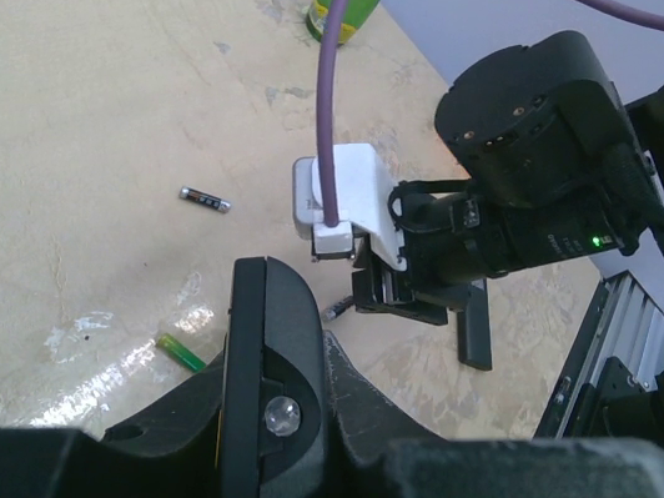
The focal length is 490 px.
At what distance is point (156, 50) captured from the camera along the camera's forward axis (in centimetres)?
46.0

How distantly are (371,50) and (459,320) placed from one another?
0.386 metres

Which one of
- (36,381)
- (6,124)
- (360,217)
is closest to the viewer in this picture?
(360,217)

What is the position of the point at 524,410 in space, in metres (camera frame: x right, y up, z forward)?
(0.203, -0.170, 0.513)

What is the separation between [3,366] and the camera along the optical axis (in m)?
0.283

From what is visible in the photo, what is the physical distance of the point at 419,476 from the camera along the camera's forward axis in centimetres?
3.5

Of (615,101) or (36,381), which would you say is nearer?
(615,101)

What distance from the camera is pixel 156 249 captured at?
0.371 m

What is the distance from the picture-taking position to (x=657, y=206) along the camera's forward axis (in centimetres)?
21.8

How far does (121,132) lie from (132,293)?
0.471ft

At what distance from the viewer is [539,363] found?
0.562 m

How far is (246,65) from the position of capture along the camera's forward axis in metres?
0.519

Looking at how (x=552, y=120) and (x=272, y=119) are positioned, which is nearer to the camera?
(x=552, y=120)

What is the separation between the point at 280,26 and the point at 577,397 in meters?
0.559

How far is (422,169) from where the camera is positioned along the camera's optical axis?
607 mm

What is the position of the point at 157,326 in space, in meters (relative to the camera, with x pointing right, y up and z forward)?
(-0.126, -0.056, 0.345)

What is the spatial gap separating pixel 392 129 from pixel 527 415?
1.189 ft

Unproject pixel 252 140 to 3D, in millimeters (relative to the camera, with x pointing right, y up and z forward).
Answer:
(-78, 106, 475)

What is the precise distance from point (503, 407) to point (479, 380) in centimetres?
3.8

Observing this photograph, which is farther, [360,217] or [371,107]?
[371,107]

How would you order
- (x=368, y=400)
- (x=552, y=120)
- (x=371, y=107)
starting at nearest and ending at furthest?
(x=368, y=400) → (x=552, y=120) → (x=371, y=107)

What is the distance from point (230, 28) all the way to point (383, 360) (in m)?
0.389

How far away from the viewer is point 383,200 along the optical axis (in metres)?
0.271
